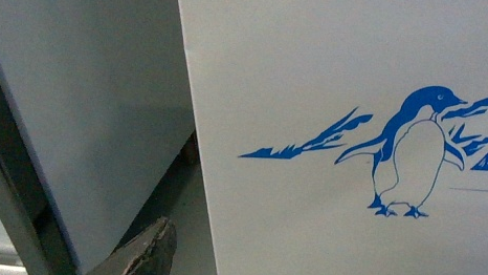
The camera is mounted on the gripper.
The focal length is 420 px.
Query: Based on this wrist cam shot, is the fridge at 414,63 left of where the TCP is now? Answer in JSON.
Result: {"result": false}
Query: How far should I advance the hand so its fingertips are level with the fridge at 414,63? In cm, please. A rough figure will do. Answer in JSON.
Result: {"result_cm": 20}
